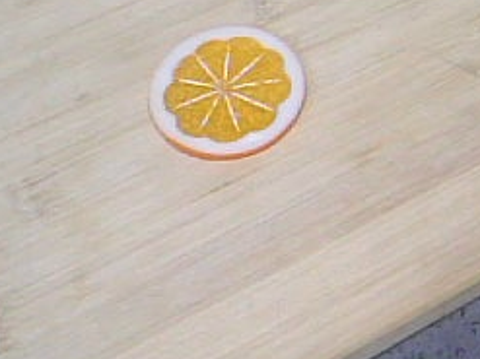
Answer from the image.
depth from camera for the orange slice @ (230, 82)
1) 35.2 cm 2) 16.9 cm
1) 35.2 cm
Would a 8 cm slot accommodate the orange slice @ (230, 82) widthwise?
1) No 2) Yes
2) Yes
